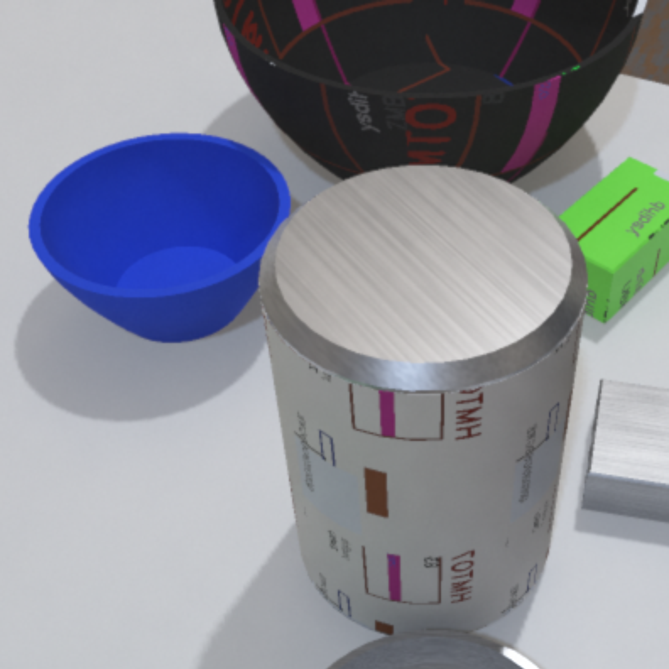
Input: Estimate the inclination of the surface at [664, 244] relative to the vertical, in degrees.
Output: 0
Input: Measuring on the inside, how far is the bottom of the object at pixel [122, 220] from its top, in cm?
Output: 3.5
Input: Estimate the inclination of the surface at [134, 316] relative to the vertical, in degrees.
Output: 24
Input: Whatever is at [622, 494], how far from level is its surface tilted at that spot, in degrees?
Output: 90
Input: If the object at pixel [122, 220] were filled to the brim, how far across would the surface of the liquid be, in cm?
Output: 7.8
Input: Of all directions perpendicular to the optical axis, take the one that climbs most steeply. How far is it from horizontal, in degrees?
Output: 45
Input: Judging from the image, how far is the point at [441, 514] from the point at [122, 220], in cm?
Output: 20.2
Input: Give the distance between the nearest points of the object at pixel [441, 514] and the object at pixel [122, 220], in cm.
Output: 5.6
